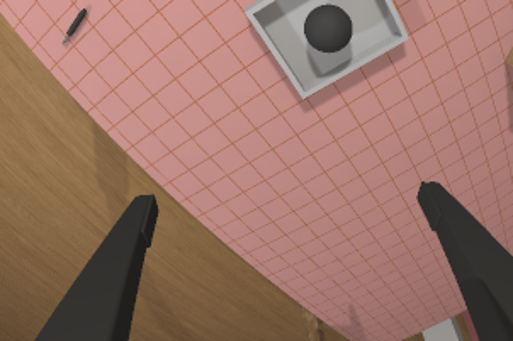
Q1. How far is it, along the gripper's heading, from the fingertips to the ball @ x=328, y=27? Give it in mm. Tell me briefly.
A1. About 296 millimetres, forward only.

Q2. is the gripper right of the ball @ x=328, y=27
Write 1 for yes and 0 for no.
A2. 0

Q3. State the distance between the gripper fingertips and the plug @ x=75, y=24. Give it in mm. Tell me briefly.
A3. Roughly 422 millimetres.

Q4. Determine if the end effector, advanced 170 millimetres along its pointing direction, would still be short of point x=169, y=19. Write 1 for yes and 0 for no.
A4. 1

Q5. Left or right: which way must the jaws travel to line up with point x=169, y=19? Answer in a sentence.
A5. The answer is left.

